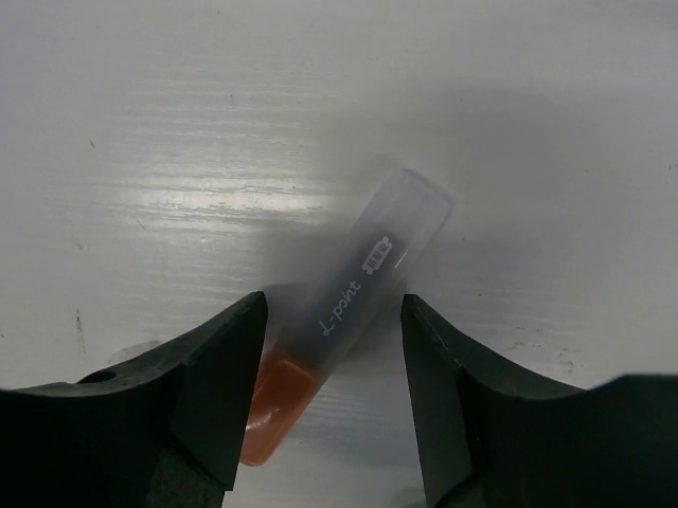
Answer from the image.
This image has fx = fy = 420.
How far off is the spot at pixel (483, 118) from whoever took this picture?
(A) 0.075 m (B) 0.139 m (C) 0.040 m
(B)
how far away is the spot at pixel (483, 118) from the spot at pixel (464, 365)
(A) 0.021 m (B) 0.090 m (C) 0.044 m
(B)
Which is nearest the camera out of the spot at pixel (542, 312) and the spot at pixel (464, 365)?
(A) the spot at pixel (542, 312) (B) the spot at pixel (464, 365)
(B)
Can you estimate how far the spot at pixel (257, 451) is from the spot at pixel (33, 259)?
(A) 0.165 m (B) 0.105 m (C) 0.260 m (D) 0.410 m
(B)
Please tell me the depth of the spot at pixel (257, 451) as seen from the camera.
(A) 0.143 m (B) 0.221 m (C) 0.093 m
(A)
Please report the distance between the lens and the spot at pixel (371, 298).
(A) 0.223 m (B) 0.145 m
(B)
